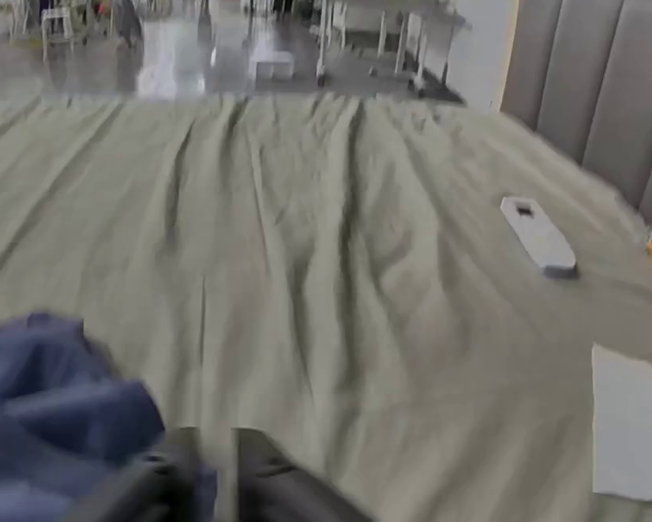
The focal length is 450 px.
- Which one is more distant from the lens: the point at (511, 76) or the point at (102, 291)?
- The point at (511, 76) sits farther back.
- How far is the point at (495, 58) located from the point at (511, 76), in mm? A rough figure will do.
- It comes to 1816mm.
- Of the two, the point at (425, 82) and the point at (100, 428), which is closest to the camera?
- The point at (100, 428) is in front.
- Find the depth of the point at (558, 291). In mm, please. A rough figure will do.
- 436mm.
